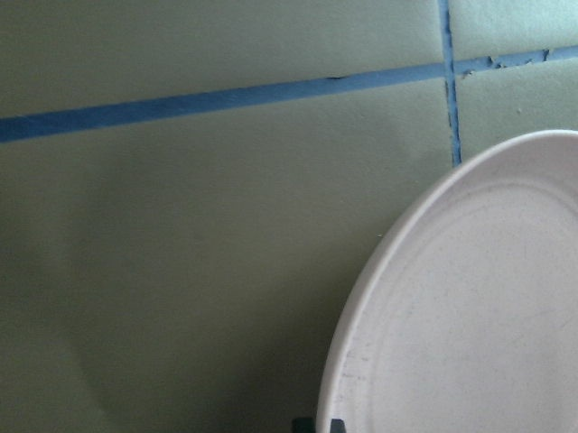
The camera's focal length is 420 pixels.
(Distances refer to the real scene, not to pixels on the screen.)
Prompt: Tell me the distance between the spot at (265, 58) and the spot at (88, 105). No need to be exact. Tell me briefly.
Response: About 4 inches apart.

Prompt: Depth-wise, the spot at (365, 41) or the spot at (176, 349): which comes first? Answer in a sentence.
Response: The spot at (176, 349) is closer to the camera.

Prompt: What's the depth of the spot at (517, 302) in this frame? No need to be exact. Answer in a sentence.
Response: The camera is 10 inches from the spot at (517, 302).

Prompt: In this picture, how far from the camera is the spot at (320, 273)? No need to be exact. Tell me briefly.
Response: Roughly 10 inches from the viewpoint.

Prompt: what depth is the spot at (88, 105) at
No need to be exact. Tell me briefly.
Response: About 7 inches.

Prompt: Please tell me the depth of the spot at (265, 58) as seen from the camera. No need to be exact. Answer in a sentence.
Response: The spot at (265, 58) sits about 9 inches away.

